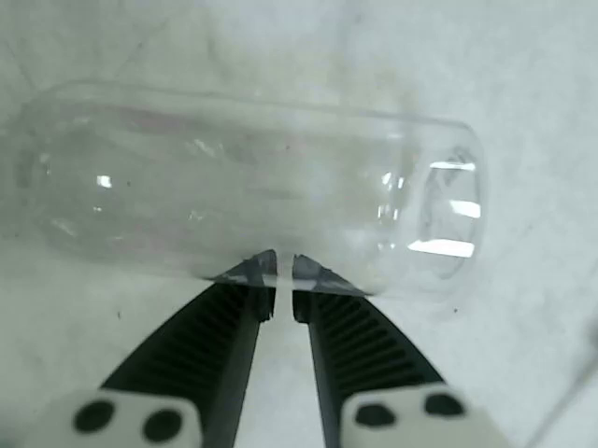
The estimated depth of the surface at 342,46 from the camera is 0.11 m.
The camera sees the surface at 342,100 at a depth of 0.11 m.
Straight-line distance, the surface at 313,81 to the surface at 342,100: 0.01 m.
